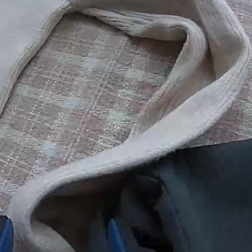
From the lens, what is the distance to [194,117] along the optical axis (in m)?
0.170

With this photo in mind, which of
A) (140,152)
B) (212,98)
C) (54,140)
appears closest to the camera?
(140,152)

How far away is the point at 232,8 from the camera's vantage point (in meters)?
0.247

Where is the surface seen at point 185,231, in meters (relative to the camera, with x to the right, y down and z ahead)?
(0.030, 0.049, 0.132)

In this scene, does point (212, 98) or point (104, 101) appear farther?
point (104, 101)

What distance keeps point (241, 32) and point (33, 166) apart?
0.185 meters

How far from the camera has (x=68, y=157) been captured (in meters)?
0.204

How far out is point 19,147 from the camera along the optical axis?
211mm

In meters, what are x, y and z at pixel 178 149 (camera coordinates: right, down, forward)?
(0.029, 0.012, 0.159)

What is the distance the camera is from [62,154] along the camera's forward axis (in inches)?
8.07

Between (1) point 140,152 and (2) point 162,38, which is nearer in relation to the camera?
(1) point 140,152

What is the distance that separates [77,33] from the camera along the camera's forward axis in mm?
251

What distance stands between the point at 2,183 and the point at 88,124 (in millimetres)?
79

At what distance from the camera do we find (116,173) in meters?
0.152

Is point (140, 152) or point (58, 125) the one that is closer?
point (140, 152)

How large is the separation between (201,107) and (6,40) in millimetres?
194

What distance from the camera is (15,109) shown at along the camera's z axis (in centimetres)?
22.5

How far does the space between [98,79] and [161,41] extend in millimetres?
63

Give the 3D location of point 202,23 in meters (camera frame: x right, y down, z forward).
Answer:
(0.066, -0.083, 0.225)

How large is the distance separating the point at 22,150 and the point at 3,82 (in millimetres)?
71

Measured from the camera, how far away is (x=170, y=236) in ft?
0.437

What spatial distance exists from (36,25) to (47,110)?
0.322 ft

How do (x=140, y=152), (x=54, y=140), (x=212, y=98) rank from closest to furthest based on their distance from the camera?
(x=140, y=152), (x=212, y=98), (x=54, y=140)
